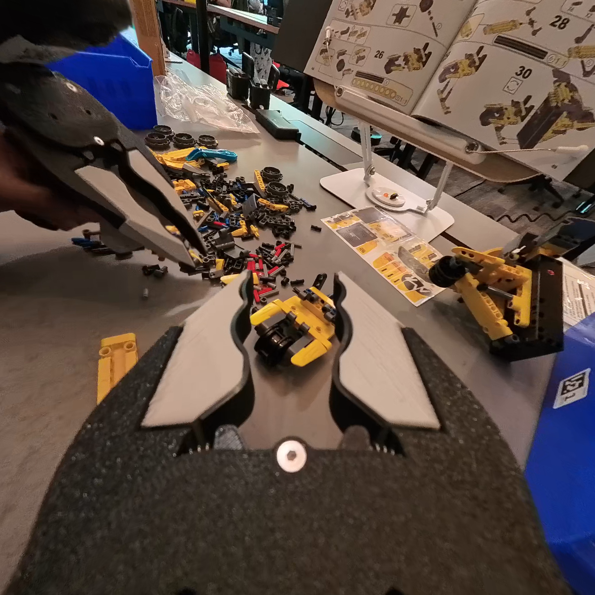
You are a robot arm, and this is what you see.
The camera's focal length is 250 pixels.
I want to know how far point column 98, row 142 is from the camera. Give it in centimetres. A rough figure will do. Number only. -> 19
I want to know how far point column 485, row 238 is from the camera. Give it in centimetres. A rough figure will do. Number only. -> 45
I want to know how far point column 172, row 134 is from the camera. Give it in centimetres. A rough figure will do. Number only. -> 46
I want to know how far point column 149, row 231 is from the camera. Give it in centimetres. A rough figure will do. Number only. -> 20
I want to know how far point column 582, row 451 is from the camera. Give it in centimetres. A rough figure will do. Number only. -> 16
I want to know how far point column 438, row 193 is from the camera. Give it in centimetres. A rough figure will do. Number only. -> 40
